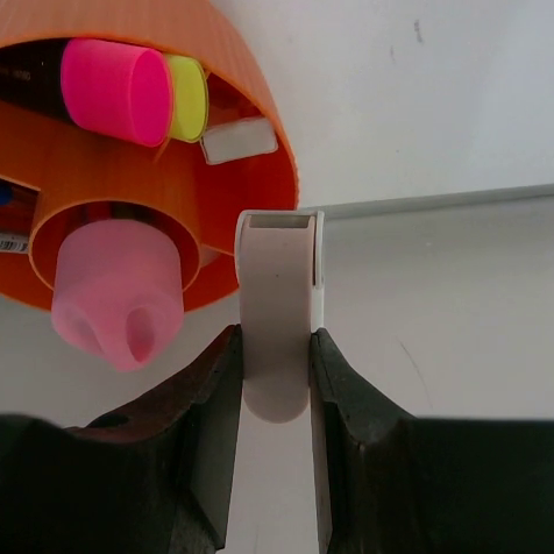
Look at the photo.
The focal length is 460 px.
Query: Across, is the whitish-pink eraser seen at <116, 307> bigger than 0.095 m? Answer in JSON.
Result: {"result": false}
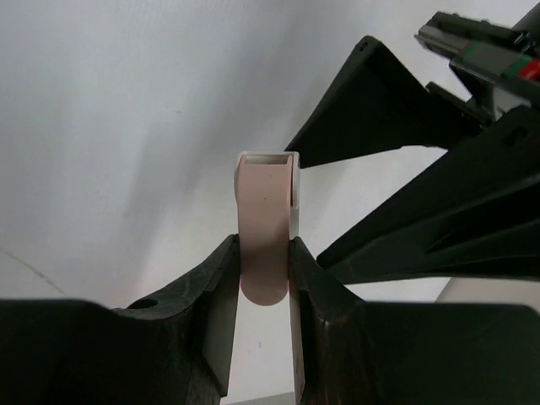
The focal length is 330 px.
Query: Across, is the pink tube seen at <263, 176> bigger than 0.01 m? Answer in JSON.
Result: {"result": true}
